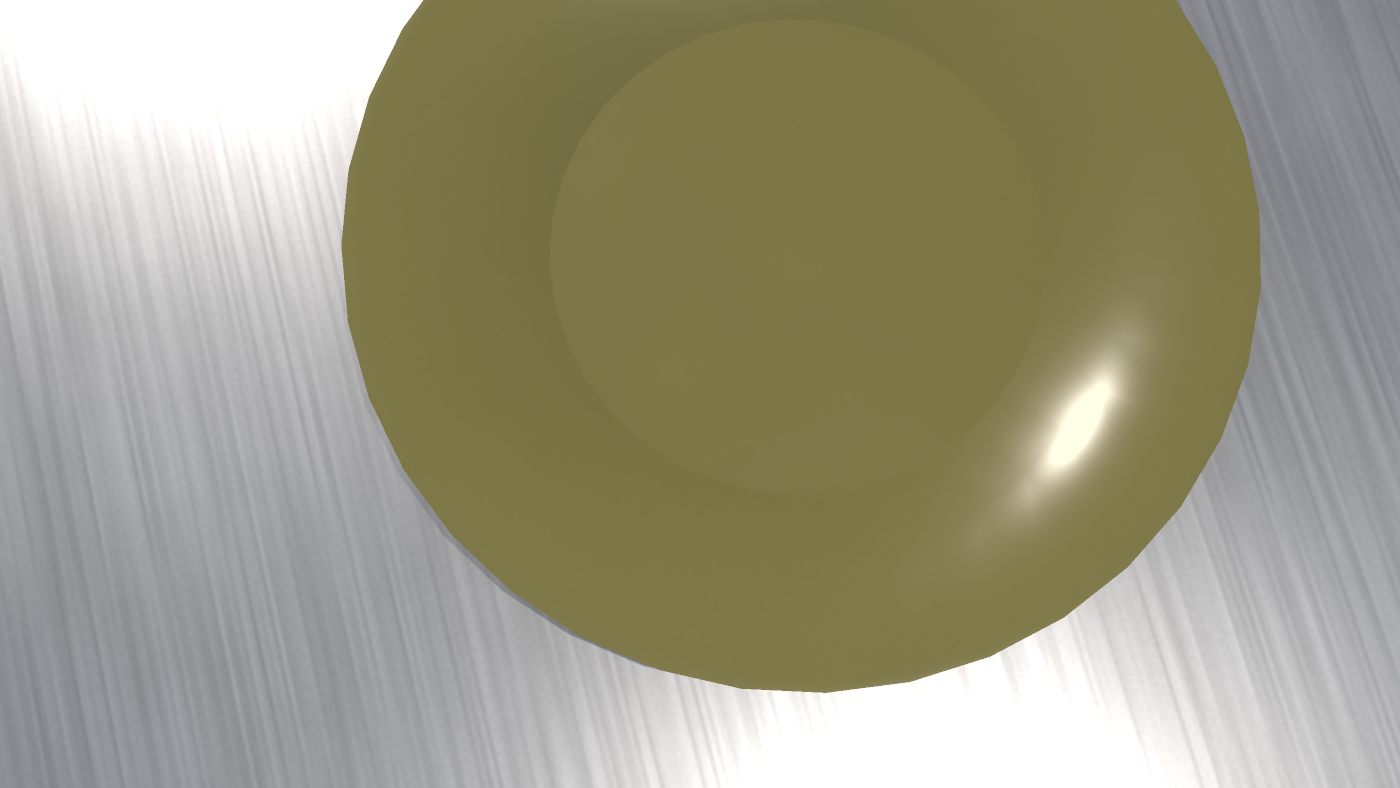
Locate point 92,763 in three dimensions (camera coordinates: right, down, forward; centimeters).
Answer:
(-10.0, 6.1, 29.8)

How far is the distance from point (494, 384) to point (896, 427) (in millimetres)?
68

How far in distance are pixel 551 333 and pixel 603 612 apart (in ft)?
0.165

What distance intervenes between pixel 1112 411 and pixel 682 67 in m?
0.095

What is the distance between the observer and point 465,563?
1.001 feet

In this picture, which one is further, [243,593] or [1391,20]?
[1391,20]

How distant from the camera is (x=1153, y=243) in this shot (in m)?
0.305

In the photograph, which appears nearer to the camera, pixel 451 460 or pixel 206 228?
pixel 451 460

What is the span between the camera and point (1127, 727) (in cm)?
29.9

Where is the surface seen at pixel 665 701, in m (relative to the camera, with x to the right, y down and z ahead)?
(-0.006, 0.051, 0.300)

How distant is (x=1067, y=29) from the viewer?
0.313m

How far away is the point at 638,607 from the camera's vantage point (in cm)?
28.9

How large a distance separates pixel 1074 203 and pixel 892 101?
3.6 centimetres

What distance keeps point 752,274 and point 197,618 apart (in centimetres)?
11.0

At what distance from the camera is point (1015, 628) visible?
11.28 inches

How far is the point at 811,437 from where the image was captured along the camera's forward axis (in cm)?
30.5

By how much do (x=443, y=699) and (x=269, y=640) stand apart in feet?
0.101

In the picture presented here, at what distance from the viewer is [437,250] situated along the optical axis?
304 mm

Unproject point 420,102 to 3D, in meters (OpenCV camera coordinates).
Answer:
(-0.047, -0.049, 0.308)

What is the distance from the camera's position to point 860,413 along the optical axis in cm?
30.6
